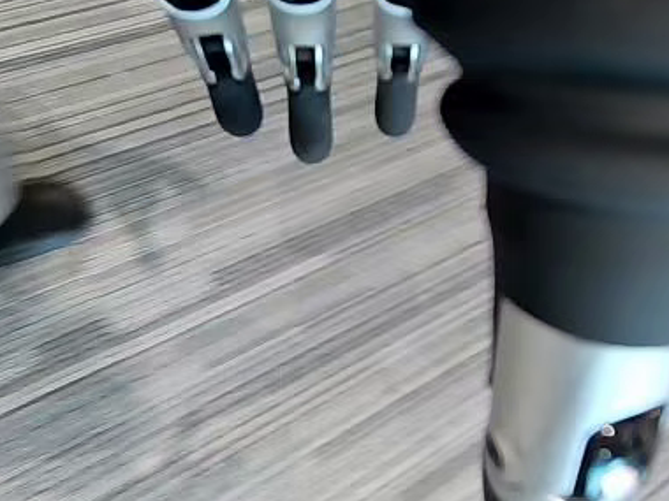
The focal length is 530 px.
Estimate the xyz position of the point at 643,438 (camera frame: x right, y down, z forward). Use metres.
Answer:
(0.037, 0.023, 0.062)

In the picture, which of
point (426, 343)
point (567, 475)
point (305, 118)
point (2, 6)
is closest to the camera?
point (567, 475)

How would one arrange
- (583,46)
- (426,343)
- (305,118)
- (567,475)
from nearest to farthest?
(583,46)
(567,475)
(305,118)
(426,343)

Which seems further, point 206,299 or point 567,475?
point 206,299

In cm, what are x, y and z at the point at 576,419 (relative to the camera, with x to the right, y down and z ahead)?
(2.9, 2.0, 6.2)

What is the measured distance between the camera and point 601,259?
0.052 m

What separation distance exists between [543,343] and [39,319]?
1.816 feet

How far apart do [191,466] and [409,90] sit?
0.539m

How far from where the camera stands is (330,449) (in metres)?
0.648

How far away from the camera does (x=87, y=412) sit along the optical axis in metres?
0.545

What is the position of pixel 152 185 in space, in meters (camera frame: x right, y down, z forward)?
(-0.181, -0.066, 0.545)

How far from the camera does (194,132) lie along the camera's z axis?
0.555m

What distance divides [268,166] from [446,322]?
1.011 ft

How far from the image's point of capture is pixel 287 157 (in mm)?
593

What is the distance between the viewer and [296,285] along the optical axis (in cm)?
61.2

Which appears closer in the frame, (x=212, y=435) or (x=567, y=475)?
(x=567, y=475)

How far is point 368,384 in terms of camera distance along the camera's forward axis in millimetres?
659

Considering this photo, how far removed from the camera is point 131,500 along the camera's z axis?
56.9 centimetres

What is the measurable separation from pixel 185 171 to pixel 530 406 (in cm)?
53.0

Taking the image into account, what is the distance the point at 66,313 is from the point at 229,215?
0.181 m

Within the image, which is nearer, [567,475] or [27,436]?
[567,475]

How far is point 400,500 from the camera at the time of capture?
692 millimetres

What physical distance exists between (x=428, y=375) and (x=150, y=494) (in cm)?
34.8
